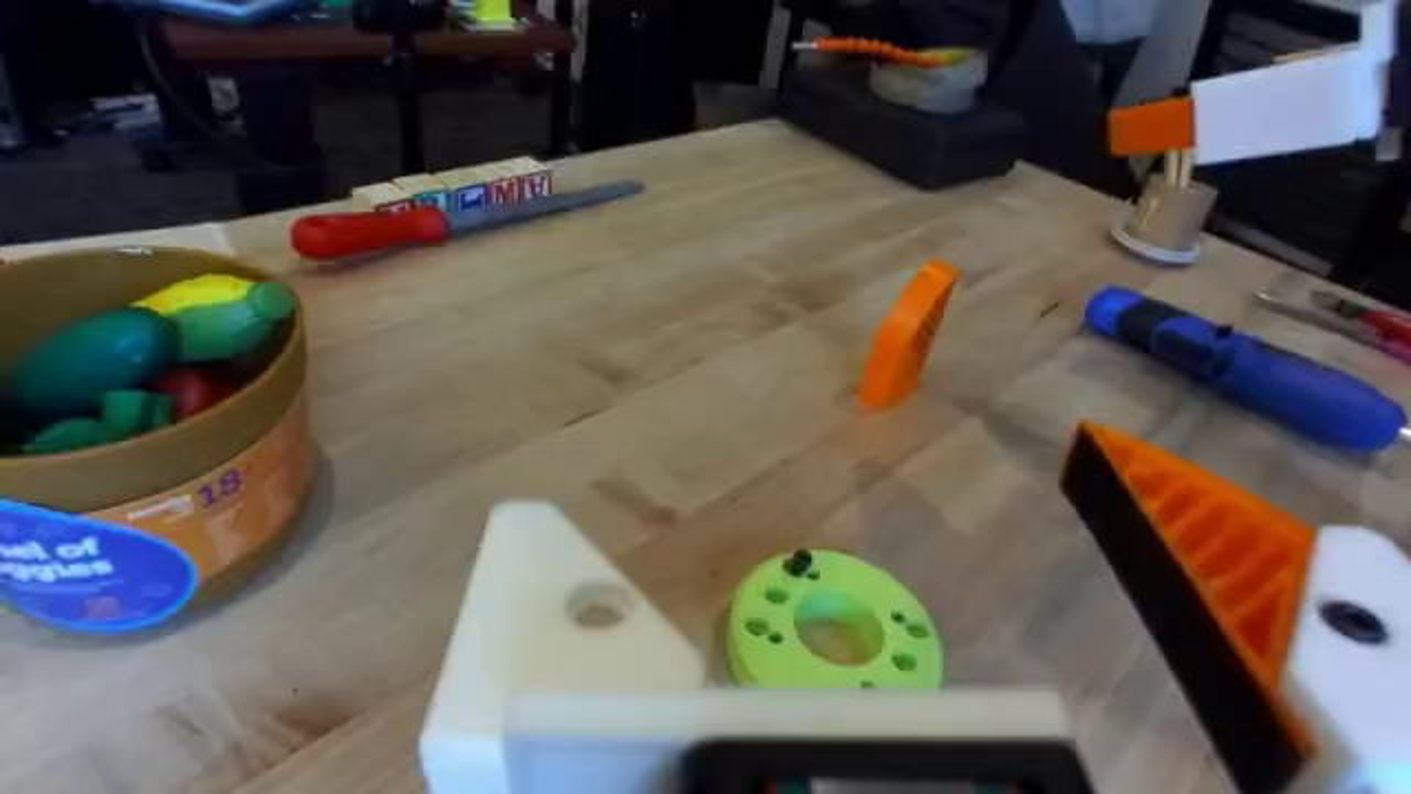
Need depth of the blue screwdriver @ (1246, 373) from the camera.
21.7 in.
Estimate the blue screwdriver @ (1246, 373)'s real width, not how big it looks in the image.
1.9 in.
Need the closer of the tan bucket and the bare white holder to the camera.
The bare white holder.
